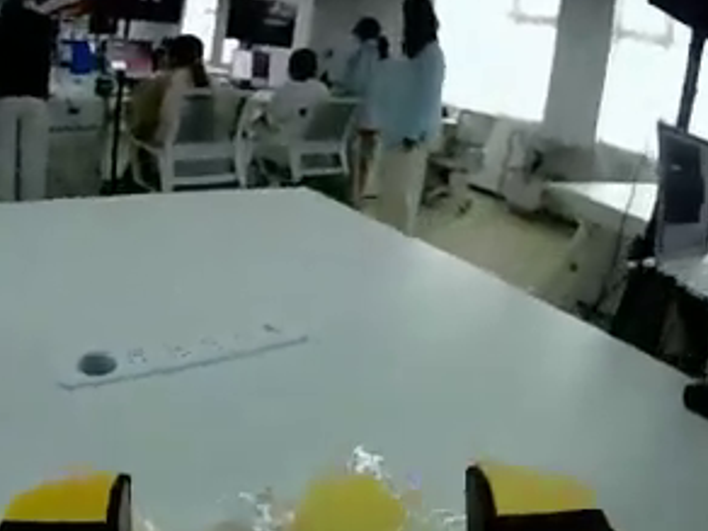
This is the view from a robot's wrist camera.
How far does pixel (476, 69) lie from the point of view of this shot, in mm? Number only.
5427

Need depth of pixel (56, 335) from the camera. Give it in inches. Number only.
19.8

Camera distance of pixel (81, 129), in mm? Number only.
2698

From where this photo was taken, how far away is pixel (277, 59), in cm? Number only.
378.2

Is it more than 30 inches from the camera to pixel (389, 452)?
No

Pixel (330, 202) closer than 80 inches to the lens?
Yes

